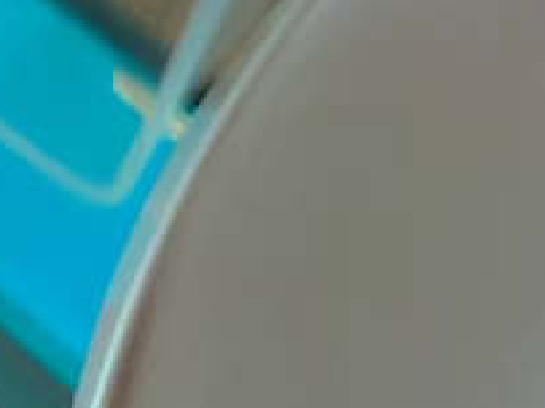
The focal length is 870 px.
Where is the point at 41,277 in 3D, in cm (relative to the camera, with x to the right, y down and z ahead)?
(-14.3, 4.5, 52.6)

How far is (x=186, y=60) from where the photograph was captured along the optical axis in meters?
0.20

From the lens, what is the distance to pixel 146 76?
357mm

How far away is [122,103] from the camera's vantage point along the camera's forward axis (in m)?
0.38

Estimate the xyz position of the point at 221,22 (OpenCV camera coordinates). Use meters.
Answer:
(-0.012, -0.040, 0.201)

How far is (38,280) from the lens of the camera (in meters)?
0.53

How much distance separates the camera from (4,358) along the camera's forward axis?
0.60 m

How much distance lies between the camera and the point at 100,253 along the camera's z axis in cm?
47.1

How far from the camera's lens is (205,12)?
19.0 centimetres

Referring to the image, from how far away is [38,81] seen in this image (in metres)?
0.40

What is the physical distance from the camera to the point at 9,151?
455mm
